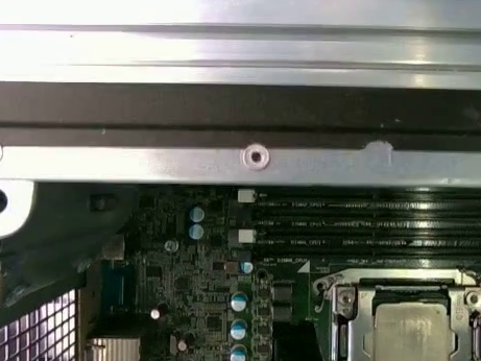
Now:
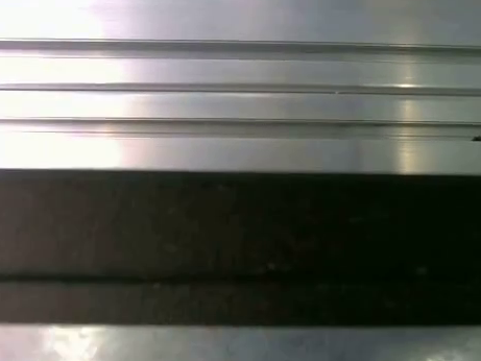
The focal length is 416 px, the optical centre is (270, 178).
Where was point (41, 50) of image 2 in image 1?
[205, 34]
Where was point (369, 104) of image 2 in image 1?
[479, 82]
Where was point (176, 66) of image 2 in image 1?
[320, 48]
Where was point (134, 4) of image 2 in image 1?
out of view
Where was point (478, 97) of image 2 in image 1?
out of view
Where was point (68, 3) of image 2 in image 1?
out of view
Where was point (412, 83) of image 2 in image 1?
out of view
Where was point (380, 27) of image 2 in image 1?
out of view
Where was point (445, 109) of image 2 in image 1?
out of view
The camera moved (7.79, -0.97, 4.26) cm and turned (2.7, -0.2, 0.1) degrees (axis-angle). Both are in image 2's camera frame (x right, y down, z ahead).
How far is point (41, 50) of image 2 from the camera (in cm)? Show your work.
Match in image 1: (205, 34)
Lens distortion: small
Corrected for the turn = (205, 34) rotated by (-2.7, 0.2, -0.1) degrees = (207, 56)
Parallax in x = 207 - 41 = 166 px
Pixels from centre = 207 - 270 = -63 px
Depth = (focal length * move right - pixels from centre * move ahead) / parallax = (416 * 7.79 - (-63) * 4.26) / 166 = (3240.64 - (-268.38)) / 166 = 3509.02 / 166 = 21.1 cm
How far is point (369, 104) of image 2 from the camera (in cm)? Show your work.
Match in image 1: (479, 82)
Lens distortion: small
Corrected for the turn = (479, 82) rotated by (-2.7, 0.2, -0.1) degrees = (479, 102)
Parallax in x = 479 - 369 = 110 px
Pixels from centre = 479 - 270 = 209 px
Depth = (focal length * move right - pixels from centre * move ahead) / parallax = (416 * 7.79 - 209 * 4.26) / 110 = (3240.64 - 890.34) / 110 = 2350.3 / 110 = 21.4 cm
